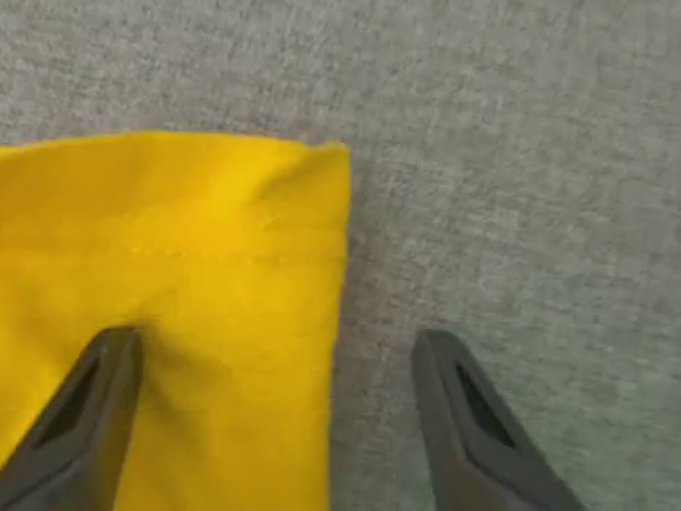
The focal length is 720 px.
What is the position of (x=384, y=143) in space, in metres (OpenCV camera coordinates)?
(0.007, -0.019, 0.124)

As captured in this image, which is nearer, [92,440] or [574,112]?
[92,440]

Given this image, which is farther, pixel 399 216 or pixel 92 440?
pixel 399 216

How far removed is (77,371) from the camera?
0.094 metres

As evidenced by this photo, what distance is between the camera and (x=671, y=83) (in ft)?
0.434

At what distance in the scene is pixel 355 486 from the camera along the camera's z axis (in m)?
0.111

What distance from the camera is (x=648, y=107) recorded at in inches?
5.14

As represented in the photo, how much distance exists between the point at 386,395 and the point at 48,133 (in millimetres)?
71

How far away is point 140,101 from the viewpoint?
4.75 inches

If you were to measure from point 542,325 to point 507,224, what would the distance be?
0.057ft

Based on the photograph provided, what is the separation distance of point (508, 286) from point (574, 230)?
0.015 m

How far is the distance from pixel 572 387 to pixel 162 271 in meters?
0.068

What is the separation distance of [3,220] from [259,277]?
4.2 centimetres

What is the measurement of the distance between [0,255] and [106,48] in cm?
4.0

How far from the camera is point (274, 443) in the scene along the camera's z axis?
0.360 ft

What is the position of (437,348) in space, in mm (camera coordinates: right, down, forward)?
(14, 14, 106)

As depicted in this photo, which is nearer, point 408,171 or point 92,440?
point 92,440

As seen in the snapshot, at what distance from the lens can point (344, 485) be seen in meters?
0.111

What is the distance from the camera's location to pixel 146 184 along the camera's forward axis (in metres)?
0.113

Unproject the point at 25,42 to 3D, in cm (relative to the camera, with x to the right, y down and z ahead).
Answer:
(-5.5, -3.7, 12.1)

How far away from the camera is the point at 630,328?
121 millimetres
